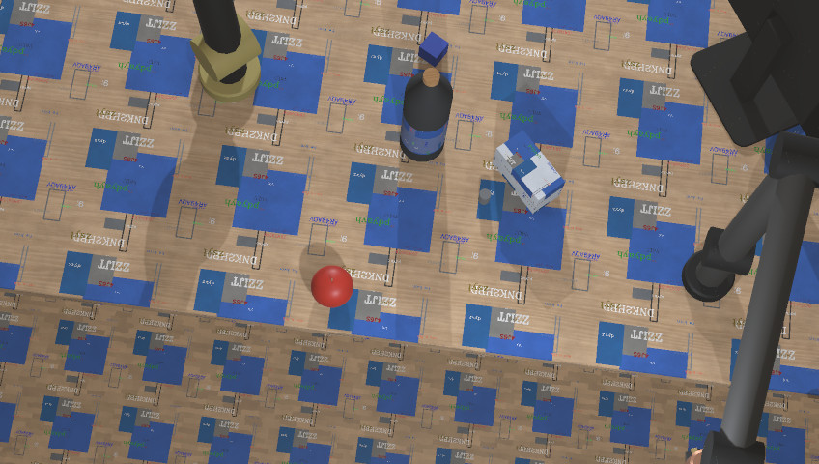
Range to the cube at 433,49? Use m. 2.92
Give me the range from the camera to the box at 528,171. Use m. 2.81
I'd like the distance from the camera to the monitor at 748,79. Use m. 2.88
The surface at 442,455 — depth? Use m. 3.53
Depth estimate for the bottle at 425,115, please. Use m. 2.67
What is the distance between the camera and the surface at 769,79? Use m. 2.97
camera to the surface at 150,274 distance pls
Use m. 2.80
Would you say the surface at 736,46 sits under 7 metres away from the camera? Yes
